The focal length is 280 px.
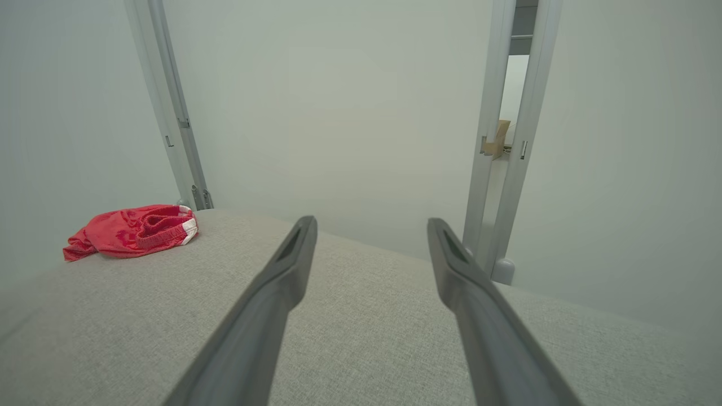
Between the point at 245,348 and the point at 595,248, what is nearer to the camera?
the point at 245,348

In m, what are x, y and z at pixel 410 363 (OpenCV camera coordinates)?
(0.044, 0.143, 0.244)

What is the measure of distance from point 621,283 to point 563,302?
0.316m

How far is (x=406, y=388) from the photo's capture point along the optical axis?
22.4 centimetres

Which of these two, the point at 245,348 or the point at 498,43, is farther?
the point at 498,43

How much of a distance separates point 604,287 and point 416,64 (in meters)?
0.577

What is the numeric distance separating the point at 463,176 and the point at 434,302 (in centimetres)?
35.3

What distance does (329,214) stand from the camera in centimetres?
81.6

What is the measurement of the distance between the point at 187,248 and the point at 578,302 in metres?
0.745

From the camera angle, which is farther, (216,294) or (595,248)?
(595,248)

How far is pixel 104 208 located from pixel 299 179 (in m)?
0.561

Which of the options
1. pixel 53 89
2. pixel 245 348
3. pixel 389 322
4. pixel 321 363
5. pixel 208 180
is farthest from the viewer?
pixel 208 180

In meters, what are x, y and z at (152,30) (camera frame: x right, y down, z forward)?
(-0.641, -0.527, 0.823)

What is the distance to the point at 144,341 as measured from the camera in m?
0.274

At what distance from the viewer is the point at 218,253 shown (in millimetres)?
418

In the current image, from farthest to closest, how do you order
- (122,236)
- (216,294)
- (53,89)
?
(53,89), (122,236), (216,294)

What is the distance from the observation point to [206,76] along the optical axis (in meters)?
0.860

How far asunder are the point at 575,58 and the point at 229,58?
32.52 inches

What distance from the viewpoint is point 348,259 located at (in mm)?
402

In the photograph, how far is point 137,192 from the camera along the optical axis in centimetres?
83.6

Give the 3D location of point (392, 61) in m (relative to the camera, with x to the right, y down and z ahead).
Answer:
(0.067, -0.296, 0.584)

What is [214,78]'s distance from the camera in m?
0.847

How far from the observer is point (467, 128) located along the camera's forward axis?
1.836ft
